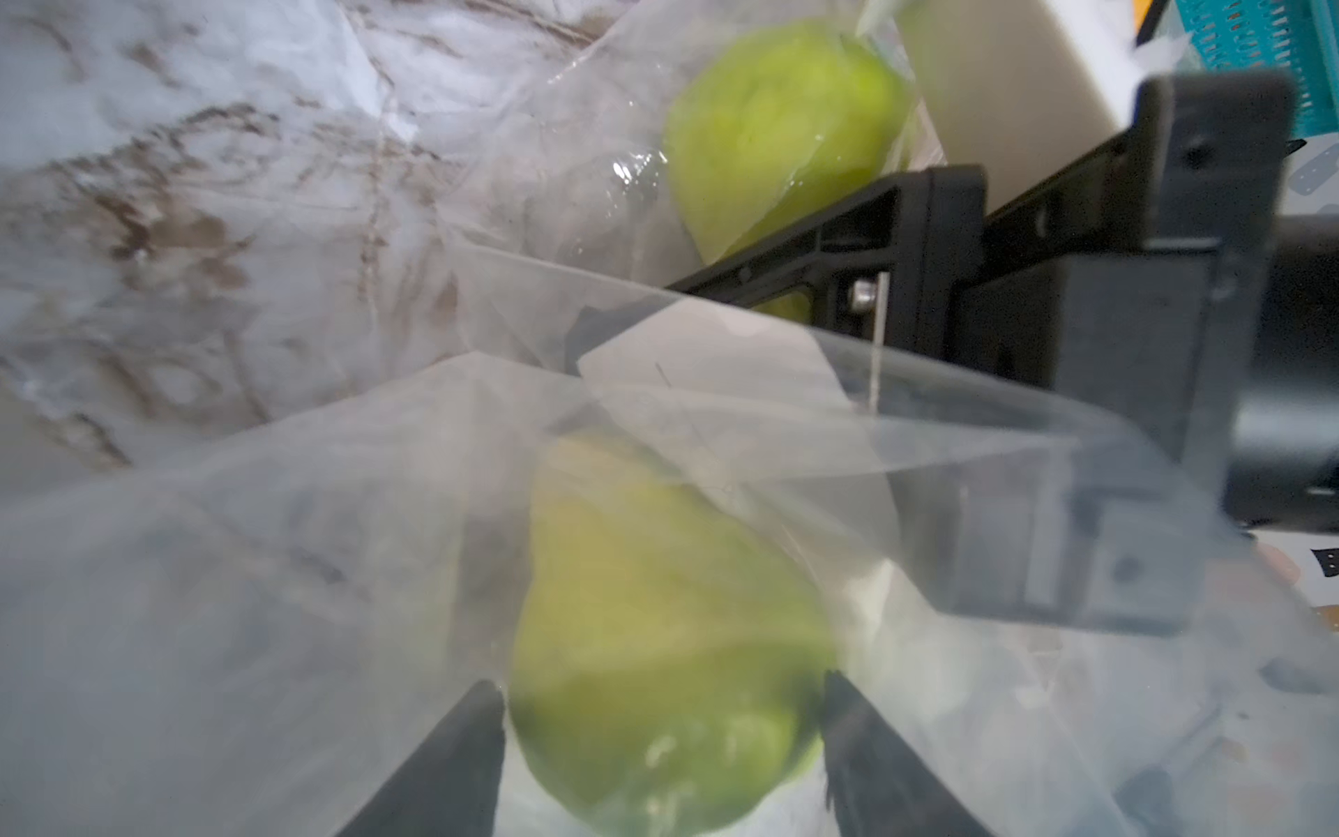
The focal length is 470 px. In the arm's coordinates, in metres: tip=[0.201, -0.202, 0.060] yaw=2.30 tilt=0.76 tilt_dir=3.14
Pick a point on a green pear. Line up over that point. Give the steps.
Green pear: pixel (797, 117)
Going straight down, the gripper lands at: (569, 630)
Error right in the image ≈ 0.028 m
Error up in the image ≈ 0.118 m
Image right, in the arm's axes = (cos(yaw), sin(yaw)) = (cos(2.30), sin(2.30)) = (-0.666, 0.746)
Image up, in the arm's axes = (-sin(yaw), cos(yaw)) = (-0.746, -0.666)
Move = error right · image right + error up · image up = 0.028 · (-0.666, 0.746) + 0.118 · (-0.746, -0.666) = (-0.107, -0.058) m
Target = tip + move = (0.201, -0.202) + (-0.107, -0.058) = (0.094, -0.260) m
Distance to move = √((-0.107)² + (-0.058)²) = 0.122 m
Already lined up (within 0.02 m)? 0.122 ≥ 0.02, so no
